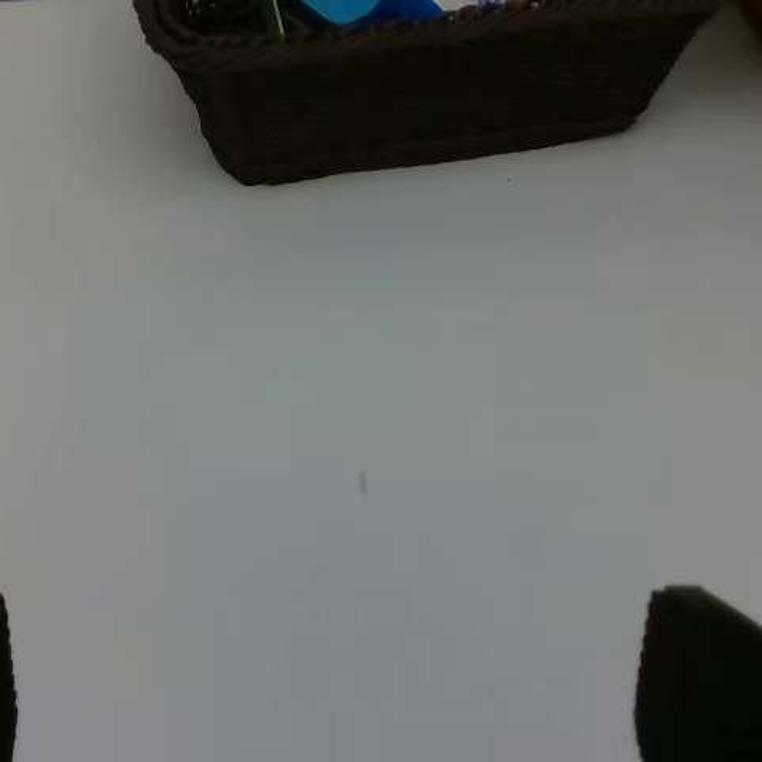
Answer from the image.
| the dark brown basket located at (476, 81) forward distance from tips along the approach axis | 406 millimeters |
| the dark brown basket located at (476, 81) lateral side relative to the gripper | right |
